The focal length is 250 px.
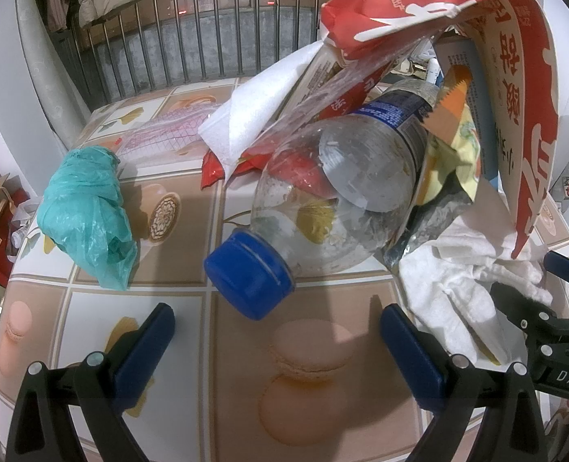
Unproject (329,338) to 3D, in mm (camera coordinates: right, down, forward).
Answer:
(20, 47, 102)

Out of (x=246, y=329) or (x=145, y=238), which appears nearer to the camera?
(x=246, y=329)

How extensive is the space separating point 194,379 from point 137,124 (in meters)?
0.27

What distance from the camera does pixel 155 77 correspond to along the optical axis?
1.55 meters

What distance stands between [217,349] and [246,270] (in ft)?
0.16

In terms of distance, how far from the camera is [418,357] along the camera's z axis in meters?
0.07

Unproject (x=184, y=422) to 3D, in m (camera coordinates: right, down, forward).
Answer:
(-0.042, 0.082, 0.077)

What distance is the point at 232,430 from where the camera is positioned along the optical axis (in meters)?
0.08

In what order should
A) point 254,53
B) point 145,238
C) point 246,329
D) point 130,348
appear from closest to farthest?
point 130,348, point 246,329, point 145,238, point 254,53

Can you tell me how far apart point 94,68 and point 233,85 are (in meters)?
2.01

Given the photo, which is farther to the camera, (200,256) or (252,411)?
(200,256)

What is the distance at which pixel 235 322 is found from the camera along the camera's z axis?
0.11 metres

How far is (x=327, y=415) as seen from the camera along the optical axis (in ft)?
0.27

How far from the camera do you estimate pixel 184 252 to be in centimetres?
13.1

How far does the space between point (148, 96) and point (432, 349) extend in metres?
0.42

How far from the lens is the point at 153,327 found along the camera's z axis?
3.30 inches

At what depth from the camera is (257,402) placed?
8.5 cm

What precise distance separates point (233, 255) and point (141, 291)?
0.07 metres

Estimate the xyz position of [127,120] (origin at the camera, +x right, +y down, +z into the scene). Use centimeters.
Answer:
(-19.3, -14.1, 24.7)

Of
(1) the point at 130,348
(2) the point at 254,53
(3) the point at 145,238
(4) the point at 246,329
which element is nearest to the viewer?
(1) the point at 130,348

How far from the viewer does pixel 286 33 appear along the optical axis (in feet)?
4.91

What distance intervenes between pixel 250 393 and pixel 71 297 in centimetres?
12.0
